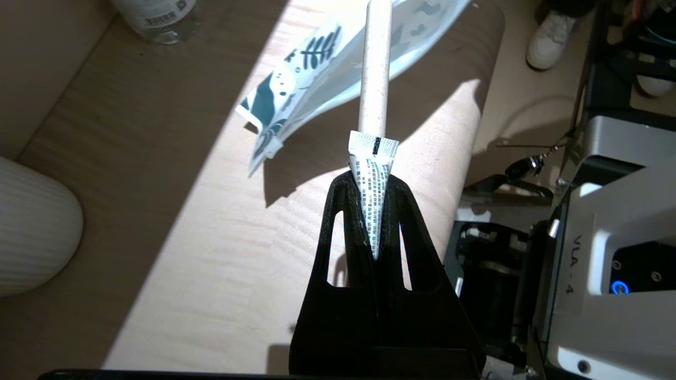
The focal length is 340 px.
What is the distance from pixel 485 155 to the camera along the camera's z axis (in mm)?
1058

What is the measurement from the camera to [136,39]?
0.32m

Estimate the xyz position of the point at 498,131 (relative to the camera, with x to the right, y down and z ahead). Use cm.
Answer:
(51.0, -20.8, 108.1)

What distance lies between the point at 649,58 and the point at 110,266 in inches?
24.39

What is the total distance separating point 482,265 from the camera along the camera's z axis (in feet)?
2.63

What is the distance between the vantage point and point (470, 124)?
11.83 inches

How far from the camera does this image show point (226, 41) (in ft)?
1.05

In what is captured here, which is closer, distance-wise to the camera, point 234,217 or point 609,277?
point 234,217

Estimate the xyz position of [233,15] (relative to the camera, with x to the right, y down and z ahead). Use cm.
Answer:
(-10.0, -17.6, 32.9)

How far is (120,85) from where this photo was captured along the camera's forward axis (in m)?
0.31

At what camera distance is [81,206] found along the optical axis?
27.4 cm

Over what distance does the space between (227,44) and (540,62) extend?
44.43 inches

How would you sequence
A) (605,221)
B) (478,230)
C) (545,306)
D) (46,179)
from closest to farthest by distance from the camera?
(46,179), (605,221), (545,306), (478,230)

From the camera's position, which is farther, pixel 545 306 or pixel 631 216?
pixel 545 306

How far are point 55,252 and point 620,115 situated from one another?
566 mm

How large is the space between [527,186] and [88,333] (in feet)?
2.87

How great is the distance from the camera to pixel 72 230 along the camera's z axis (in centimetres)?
25.5

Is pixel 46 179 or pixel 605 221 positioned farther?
pixel 605 221

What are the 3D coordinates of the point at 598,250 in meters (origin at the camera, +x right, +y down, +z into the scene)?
(0.246, 0.050, 0.319)

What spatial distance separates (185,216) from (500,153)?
1020 millimetres

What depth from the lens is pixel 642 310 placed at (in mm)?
244

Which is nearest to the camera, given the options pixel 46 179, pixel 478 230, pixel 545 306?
pixel 46 179

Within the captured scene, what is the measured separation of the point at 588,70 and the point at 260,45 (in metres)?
0.40
